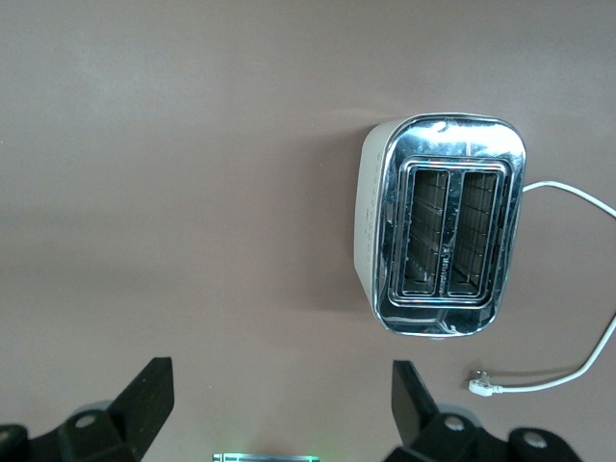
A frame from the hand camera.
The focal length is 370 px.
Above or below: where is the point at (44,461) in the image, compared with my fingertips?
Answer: The point at (44,461) appears below the fingertips in the image.
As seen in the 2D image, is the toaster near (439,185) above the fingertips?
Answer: Yes.
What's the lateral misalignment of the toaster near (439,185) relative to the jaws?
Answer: Looks like 0.152 m to the right.
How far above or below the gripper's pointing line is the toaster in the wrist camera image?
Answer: Just 0.083 m up.
